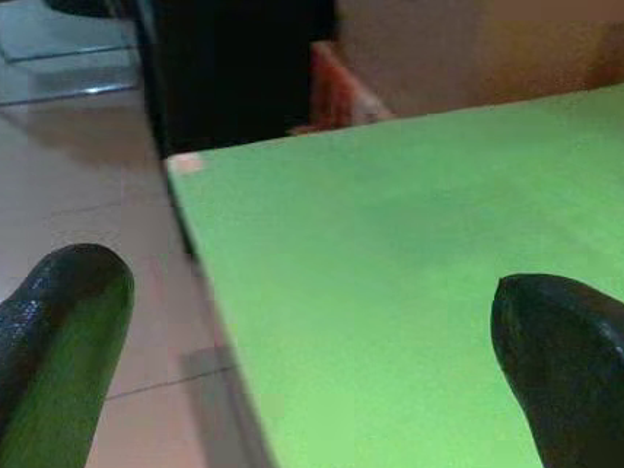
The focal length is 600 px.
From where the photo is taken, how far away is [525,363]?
9.5 cm

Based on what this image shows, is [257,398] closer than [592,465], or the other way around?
[592,465]

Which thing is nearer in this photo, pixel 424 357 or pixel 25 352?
pixel 25 352

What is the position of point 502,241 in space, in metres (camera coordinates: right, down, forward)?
(0.115, 0.005, 0.370)

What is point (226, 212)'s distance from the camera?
387 mm

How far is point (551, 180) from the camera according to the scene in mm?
432

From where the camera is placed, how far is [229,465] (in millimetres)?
817

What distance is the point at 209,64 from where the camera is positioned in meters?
0.878

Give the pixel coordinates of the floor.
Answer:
[177, 318]

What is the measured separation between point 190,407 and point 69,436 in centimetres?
84.9

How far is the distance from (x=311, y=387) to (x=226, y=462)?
608 millimetres

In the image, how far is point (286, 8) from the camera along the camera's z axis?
86.8cm

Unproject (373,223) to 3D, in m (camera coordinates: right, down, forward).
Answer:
(0.039, -0.006, 0.381)

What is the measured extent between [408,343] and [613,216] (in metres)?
0.186

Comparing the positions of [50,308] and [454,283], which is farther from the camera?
[454,283]

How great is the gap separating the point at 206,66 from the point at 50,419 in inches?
34.00

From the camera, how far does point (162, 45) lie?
2.764 ft

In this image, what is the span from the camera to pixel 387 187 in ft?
1.364
